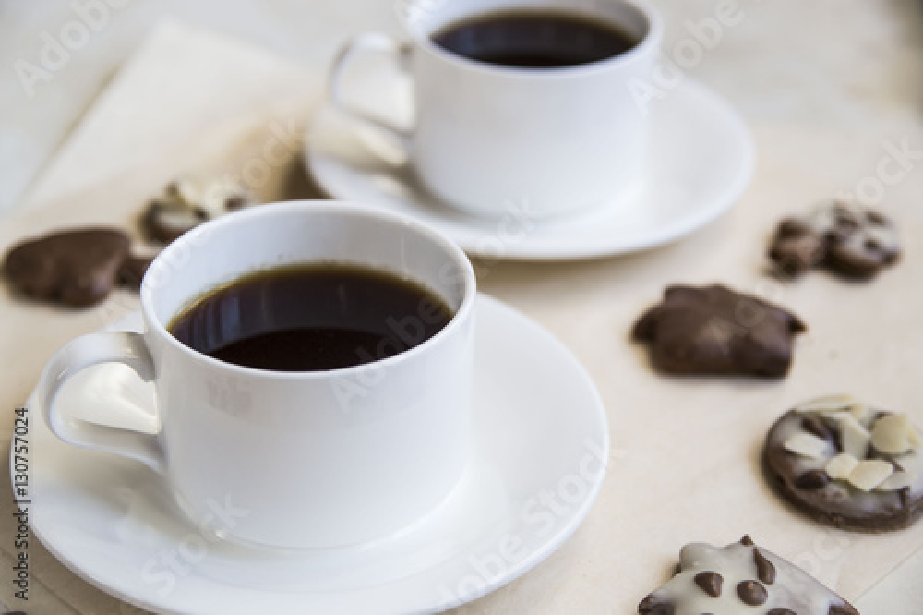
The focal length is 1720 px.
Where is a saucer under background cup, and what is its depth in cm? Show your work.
Position in the image: (652, 215)
Opposite edges: (309, 170), (748, 181)
Span in pixels = √((748 - 309)² + (181 - 170)²) = 439 px
True span ≈ 14.6 cm
Depth = focal length × true span / span in pixels = 1720 × 14.6 / 439 = 57.2 cm
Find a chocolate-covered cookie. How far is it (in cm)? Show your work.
Position in the image: (719, 333)
Opposite edges: (635, 325), (803, 329)
Span in pixels = √((803 - 635)² + (329 - 325)²) = 168 px
True span ≈ 4.9 cm
Depth = focal length × true span / span in pixels = 1720 × 4.9 / 168 = 50.2 cm
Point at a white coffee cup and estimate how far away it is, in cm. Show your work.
Position in the image: (294, 416)
Opposite edges: (39, 390), (471, 386)
Span in pixels = √((471 - 39)² + (390 - 386)²) = 432 px
True span ≈ 10.1 cm
Depth = focal length × true span / span in pixels = 1720 × 10.1 / 432 = 40.2 cm
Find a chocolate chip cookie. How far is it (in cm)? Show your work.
Position in the image: (741, 586)
Opposite edges: (648, 595), (857, 612)
Span in pixels = √((857 - 648)² + (612 - 595)²) = 210 px
True span ≈ 5.0 cm
Depth = focal length × true span / span in pixels = 1720 × 5.0 / 210 = 41.0 cm
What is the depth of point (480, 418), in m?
0.45
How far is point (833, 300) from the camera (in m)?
0.54
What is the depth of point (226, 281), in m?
0.43
